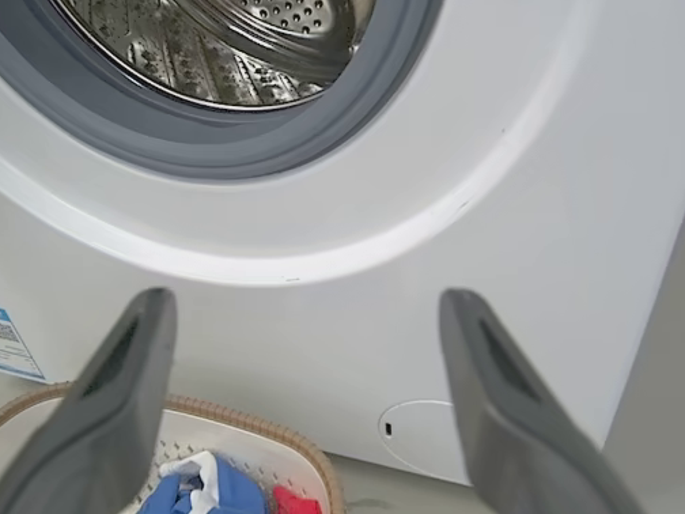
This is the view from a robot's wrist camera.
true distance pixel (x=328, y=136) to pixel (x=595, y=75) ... 156 mm
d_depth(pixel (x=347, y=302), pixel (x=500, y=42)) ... 127 mm
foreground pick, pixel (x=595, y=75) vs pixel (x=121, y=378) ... pixel (x=121, y=378)
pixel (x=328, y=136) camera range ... 415 mm
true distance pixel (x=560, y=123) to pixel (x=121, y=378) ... 310 mm
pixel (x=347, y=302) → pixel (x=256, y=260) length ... 77 mm
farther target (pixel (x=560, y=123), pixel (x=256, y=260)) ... pixel (x=256, y=260)
